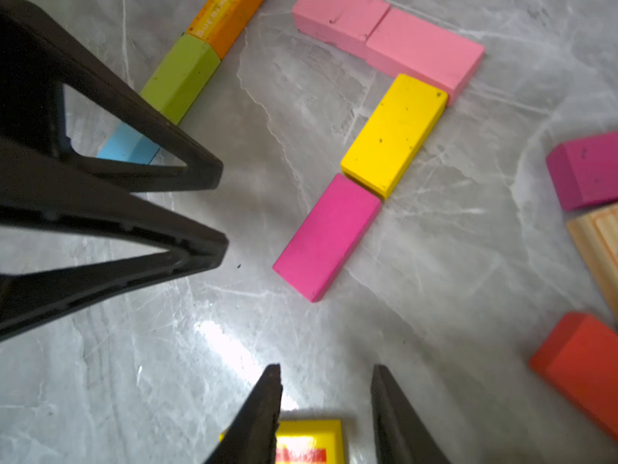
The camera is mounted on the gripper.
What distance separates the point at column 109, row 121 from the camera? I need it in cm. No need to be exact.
22 cm
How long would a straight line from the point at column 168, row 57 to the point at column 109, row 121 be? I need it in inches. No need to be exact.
3 in
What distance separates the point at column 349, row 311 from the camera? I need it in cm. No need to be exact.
14 cm
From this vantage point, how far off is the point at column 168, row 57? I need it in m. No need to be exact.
0.20 m
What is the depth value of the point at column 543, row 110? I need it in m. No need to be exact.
0.13 m
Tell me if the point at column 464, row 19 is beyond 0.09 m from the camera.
yep
